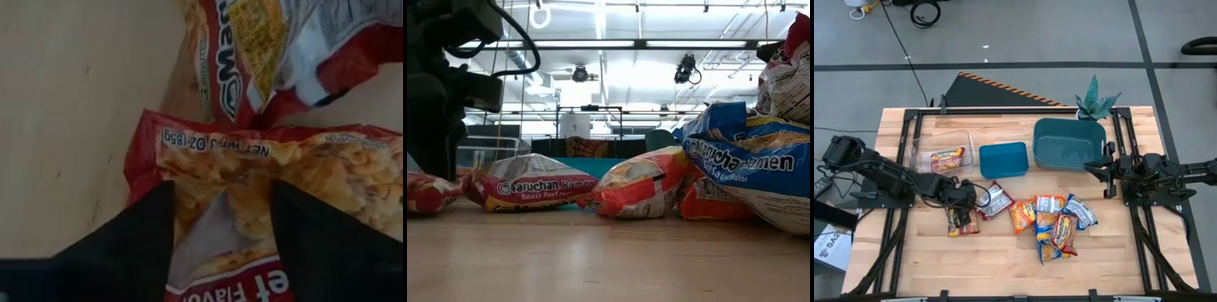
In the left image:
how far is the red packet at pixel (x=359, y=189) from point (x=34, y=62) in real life Approx. 11.7 cm
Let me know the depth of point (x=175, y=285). Approx. 10.5 cm
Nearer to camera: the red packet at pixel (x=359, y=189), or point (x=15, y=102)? The red packet at pixel (x=359, y=189)
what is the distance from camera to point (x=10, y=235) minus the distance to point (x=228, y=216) Approx. 2.0 cm
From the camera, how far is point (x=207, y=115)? Approx. 12.0 cm
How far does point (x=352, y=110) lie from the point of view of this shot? Approx. 13.1 cm
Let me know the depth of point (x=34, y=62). Approx. 11.9 cm
